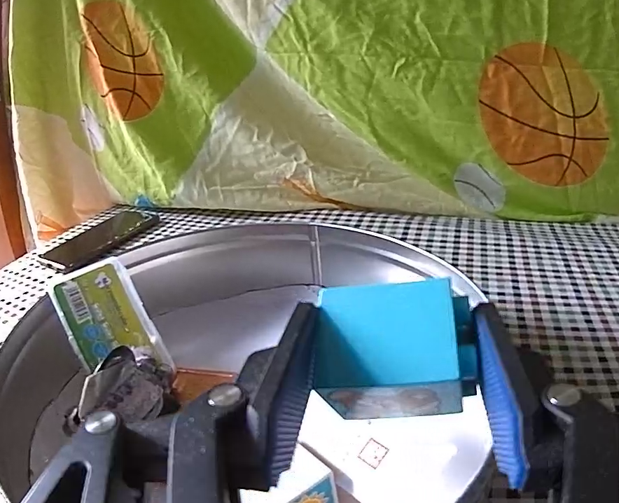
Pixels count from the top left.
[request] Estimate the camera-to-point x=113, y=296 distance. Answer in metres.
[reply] I'd estimate 0.236 meters.
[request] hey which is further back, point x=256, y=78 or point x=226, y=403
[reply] Point x=256, y=78 is deeper.
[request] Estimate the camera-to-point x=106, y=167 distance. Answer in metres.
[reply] It's 0.551 meters away.
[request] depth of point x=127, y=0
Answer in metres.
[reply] 0.439 meters or so.
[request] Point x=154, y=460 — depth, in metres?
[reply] The camera is 0.073 meters from point x=154, y=460.
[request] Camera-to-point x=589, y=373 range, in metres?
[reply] The camera is 0.223 meters from point x=589, y=373.
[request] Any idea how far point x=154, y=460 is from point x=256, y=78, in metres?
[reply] About 0.458 meters.
